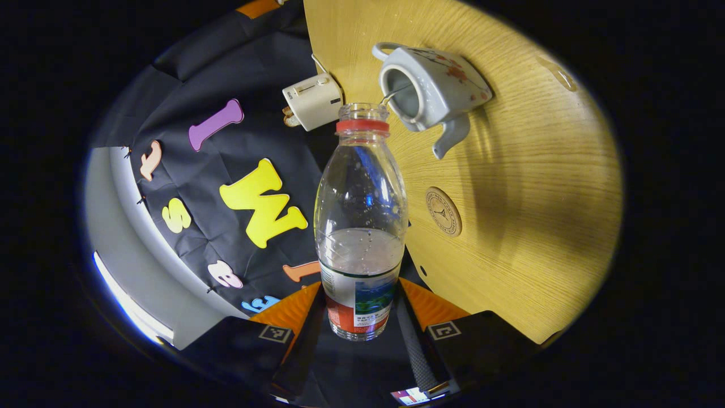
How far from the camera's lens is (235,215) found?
67.1 centimetres

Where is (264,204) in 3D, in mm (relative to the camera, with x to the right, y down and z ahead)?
(-392, -22, 663)

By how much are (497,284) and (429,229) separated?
217mm

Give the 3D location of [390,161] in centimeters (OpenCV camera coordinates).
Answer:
(1.7, -3.1, 10.1)

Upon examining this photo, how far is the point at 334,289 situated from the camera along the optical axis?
11.0cm

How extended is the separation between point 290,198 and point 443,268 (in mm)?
594

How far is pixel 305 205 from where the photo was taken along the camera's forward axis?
67.6 cm

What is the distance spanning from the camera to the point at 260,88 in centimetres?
50.0

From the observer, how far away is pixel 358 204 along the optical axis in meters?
0.095

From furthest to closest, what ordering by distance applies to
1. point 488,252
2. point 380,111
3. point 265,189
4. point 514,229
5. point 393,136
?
1. point 265,189
2. point 393,136
3. point 488,252
4. point 514,229
5. point 380,111

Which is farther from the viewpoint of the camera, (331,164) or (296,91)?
(296,91)

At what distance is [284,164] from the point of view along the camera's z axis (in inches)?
25.41

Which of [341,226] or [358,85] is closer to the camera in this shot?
[341,226]

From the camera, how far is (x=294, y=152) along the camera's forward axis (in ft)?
2.122

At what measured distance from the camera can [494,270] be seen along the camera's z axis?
7.78 inches

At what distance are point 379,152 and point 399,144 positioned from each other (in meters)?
0.251

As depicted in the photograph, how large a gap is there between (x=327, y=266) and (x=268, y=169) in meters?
0.667

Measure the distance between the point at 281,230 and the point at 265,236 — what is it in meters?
0.083

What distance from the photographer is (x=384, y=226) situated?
0.100 metres

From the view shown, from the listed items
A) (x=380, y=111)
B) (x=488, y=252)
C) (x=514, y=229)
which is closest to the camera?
(x=380, y=111)

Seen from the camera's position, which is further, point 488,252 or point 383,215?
point 488,252

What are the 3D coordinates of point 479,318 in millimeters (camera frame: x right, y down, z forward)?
(63, 66, 64)

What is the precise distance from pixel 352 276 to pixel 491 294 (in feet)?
0.922
